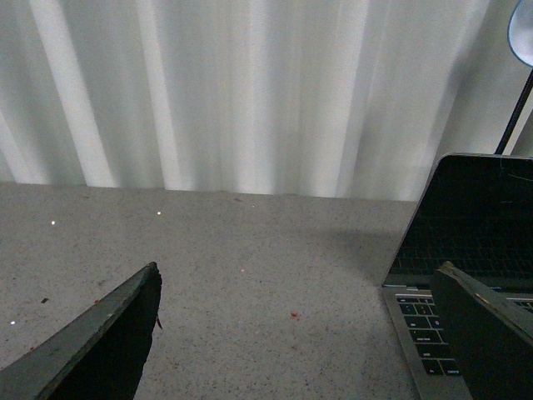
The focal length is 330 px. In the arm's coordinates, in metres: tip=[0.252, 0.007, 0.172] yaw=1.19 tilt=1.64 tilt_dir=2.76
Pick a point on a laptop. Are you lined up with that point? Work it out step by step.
Laptop: at (465, 250)
Going straight down, the gripper lands: below the image
Offset right in the image ≈ 0.235 m
Offset up in the image ≈ 0.246 m
Image right, in the arm's axes = (cos(yaw), sin(yaw)) = (cos(1.19), sin(1.19)) = (0.372, 0.928)
Image up, in the arm's axes = (-sin(yaw), cos(yaw)) = (-0.928, 0.372)
Move = offset right × image right + offset up × image up = 0.235 × (0.372, 0.928) + 0.246 × (-0.928, 0.372) = (-0.141, 0.310) m
New position = tip + move = (0.252, 0.007) + (-0.141, 0.310) = (0.111, 0.317) m
Distance to move = √((-0.141)² + 0.310²) = 0.341 m
Lined up (within 0.02 m)? 0.341 ≥ 0.02, so no
